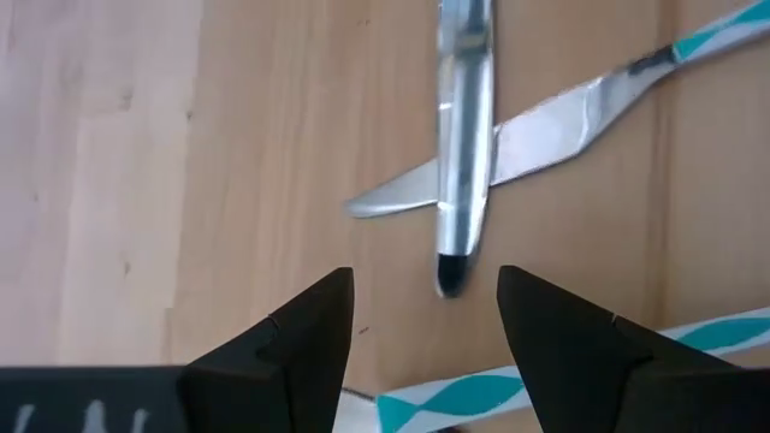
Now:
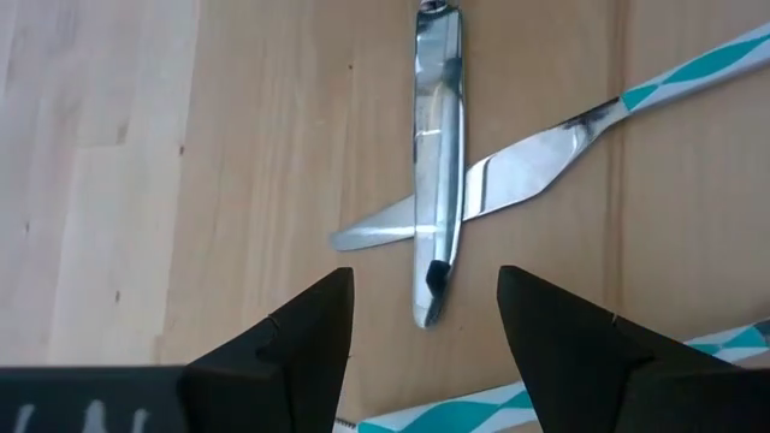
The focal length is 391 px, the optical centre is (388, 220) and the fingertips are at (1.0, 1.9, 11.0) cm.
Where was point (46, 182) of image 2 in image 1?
[50, 152]
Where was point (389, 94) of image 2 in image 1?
[409, 51]
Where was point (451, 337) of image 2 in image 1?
[474, 308]
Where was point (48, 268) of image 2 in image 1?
[55, 241]
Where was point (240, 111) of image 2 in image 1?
[249, 74]
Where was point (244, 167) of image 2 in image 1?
[255, 134]
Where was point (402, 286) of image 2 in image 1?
[422, 255]
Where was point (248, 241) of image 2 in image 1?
[260, 211]
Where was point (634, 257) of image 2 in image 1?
[681, 225]
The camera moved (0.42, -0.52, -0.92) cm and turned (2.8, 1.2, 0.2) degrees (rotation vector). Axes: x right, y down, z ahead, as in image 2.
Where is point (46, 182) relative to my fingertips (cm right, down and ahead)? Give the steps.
Match in image 1: (50, 152)
Lens distortion: small
Corrected for the turn = (50, 152) rotated by (-2.8, -1.2, -0.2) degrees = (38, 172)
Shift in y = 172 − 182 = -10 px
Pixels from centre = 172 − 220 = -48 px
Depth = (focal length × move down − pixels from centre × move ahead) ÷ shift = (391 × (-0.52) − (-48) × (-0.92)) ÷ (-10) = (-203.32 − 44.16) ÷ (-10) = -247.48 ÷ (-10) = 24.7 cm
Right of the camera ≈ -21.9 cm
Down from the camera ≈ -2.5 cm
Offset = (right, down, depth) − fingertips = (-21.9, -2.5, 24.7) − (1.0, 1.9, 11.0) = (-22.9, -4.4, 13.7) cm
Between the fingers? no
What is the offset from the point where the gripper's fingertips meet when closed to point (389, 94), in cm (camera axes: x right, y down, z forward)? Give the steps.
Match in image 1: (409, 51)
Lens distortion: small
Corrected for the turn = (409, 51) rotated by (-2.8, -1.2, -0.2) degrees = (400, 73)
Shift in y = 73 − 94 = -21 px
Pixels from centre = 73 − 220 = -147 px
Depth = (focal length × move down − pixels from centre × move ahead) ÷ shift = (391 × (-0.52) − (-147) × (-0.92)) ÷ (-21) = (-203.32 − 135.24) ÷ (-21) = -338.56 ÷ (-21) = 16.1 cm
Right of the camera = (x − centre x) × depth ÷ focal length = (389 − 388) × 16.1 ÷ 391 = 0.0 cm
Down from the camera = (y − centre y) × depth ÷ focal length = (94 − 220) × 16.1 ÷ 391 = -5.2 cm
Offset = (right, down, depth) − fingertips = (0.0, -5.2, 16.1) − (1.0, 1.9, 11.0) = (-1.0, -7.1, 5.1) cm
Between the fingers? no
